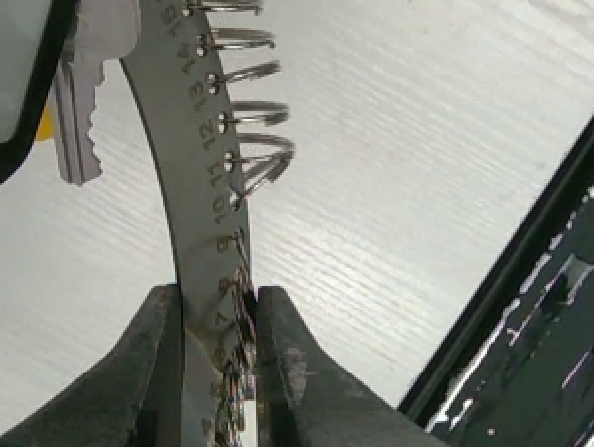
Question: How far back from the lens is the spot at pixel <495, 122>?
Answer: Roughly 29.3 cm

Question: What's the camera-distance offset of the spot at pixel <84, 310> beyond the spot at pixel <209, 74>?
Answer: Roughly 16.0 cm

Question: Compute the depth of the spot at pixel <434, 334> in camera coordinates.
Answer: Roughly 31.5 cm

